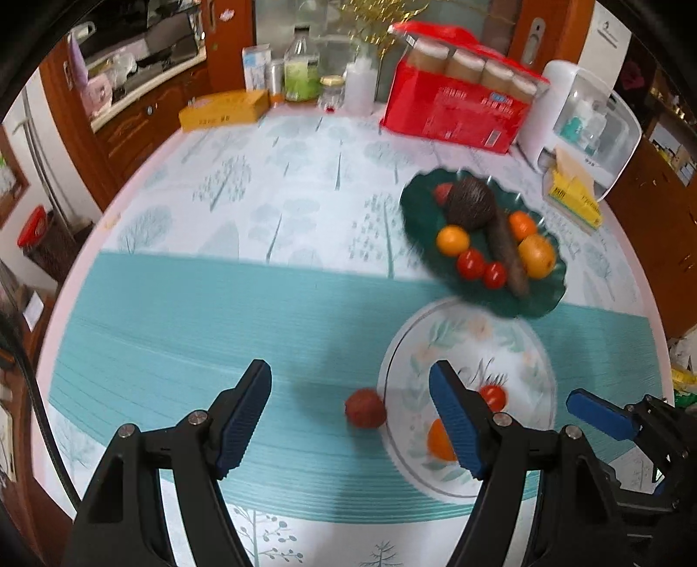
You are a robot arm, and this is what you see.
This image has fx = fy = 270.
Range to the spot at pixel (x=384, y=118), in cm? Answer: It's 41.1 centimeters away.
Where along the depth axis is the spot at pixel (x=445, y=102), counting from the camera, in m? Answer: Around 0.341 meters.
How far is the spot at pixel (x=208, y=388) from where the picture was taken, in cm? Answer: Maybe 19.7 centimeters.
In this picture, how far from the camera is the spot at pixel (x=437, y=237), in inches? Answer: I'd say 10.6 inches.
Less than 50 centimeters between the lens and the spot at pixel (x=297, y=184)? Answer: Yes
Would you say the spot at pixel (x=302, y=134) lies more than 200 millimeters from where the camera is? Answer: Yes
